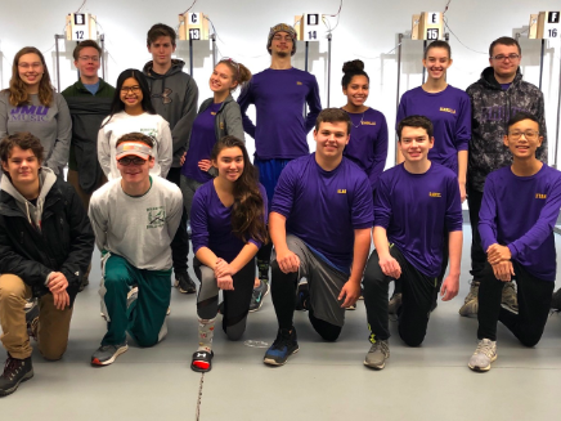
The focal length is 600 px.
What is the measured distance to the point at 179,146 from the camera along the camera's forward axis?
11.8ft

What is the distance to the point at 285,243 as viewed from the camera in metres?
2.75

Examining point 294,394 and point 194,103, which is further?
point 194,103

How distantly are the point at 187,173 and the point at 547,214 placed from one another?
1908 millimetres

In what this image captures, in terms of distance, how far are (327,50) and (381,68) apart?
0.55 meters

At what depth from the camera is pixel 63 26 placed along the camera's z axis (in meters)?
5.41

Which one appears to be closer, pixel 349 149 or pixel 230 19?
pixel 349 149

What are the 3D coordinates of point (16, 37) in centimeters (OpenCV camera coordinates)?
(-240, -157, 538)

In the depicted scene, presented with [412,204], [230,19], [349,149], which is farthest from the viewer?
[230,19]

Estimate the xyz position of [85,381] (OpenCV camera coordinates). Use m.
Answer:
(-0.80, 0.71, 2.45)

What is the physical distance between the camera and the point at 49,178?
100 inches

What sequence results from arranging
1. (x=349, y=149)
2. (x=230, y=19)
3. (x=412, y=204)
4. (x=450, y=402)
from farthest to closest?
(x=230, y=19) → (x=349, y=149) → (x=412, y=204) → (x=450, y=402)

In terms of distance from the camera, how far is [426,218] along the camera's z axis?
2768 mm

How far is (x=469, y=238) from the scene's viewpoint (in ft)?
17.7

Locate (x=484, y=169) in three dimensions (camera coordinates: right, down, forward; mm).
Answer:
(1141, -231, 3449)

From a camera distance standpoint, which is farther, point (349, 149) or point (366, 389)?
point (349, 149)

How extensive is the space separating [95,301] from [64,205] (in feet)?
3.77

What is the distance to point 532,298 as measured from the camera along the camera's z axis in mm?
2828

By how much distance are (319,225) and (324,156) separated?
0.33 meters

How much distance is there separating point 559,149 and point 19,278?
17.2 ft

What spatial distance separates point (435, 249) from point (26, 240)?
5.94 ft

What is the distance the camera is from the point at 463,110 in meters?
3.34

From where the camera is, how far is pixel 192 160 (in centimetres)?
348
